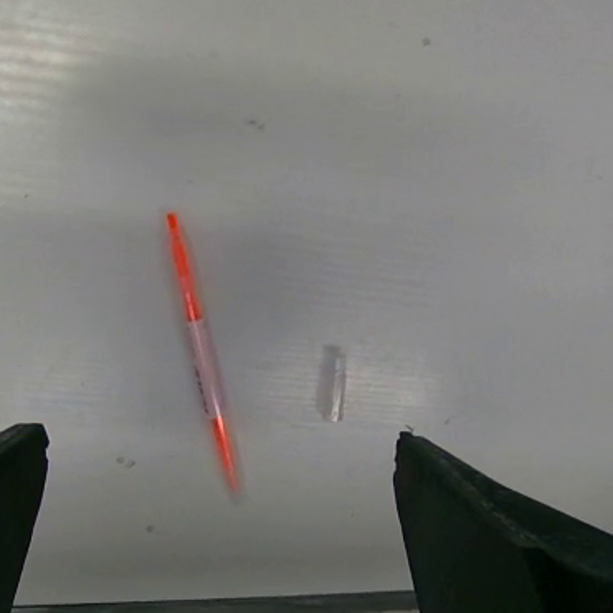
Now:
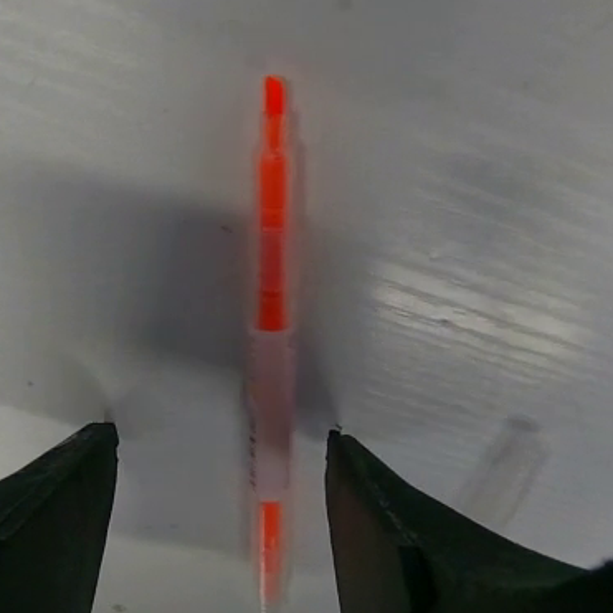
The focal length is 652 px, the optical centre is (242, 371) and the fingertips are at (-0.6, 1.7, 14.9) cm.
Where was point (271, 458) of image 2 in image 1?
[212, 391]
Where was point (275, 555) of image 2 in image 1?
[229, 457]
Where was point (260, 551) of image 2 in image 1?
[219, 457]
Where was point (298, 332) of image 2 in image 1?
[208, 318]
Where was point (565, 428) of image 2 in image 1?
[357, 346]
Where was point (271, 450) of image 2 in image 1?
[211, 387]
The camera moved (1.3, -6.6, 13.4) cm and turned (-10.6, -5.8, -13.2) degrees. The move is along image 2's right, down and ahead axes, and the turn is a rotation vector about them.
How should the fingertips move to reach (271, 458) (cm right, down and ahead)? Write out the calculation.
In image 1: (212, 391)
Lens distortion: small
Corrected for the turn = (212, 391) rotated by (10.6, 5.8, 13.2) degrees = (288, 271)
Parallax in y = 271 - 458 = -187 px
Pixels from centre = 271 - 371 = -100 px
Depth = (focal length * move down - pixels from centre * move ahead) / parallax = (652 * (-6.6) - (-100) * 13.4) / (-187) = (-4303.2 - (-1340)) / (-187) = -2963.2 / (-187) = 15.8 cm
Right of the camera = (x - centre x) * depth / focal length = (271 - 242) * 15.8 / 652 = 0.7 cm
Down from the camera = (y - centre y) * depth / focal length = (458 - 371) * 15.8 / 652 = 2.1 cm
Offset = (right, down, depth) - fingertips = (0.7, 2.1, 15.8) - (-0.6, 1.7, 14.9) = (1.3, 0.4, 0.9) cm
Between the fingers? yes
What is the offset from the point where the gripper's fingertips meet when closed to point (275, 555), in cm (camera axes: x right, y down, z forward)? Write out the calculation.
In image 1: (229, 457)
Lens distortion: small
Corrected for the turn = (229, 457) rotated by (10.6, 5.8, 13.2) degrees = (289, 339)
Parallax in y = 339 - 555 = -216 px
Pixels from centre = 339 - 371 = -32 px
Depth = (focal length * move down - pixels from centre * move ahead) / parallax = (652 * (-6.6) - (-32) * 13.4) / (-216) = (-4303.2 - (-428.8)) / (-216) = -3874.4 / (-216) = 17.9 cm
Right of the camera = (x - centre x) * depth / focal length = (275 - 242) * 17.9 / 652 = 0.9 cm
Down from the camera = (y - centre y) * depth / focal length = (555 - 371) * 17.9 / 652 = 5.1 cm
Offset = (right, down, depth) - fingertips = (0.9, 5.1, 17.9) - (-0.6, 1.7, 14.9) = (1.5, 3.4, 3.0) cm
Between the fingers? no
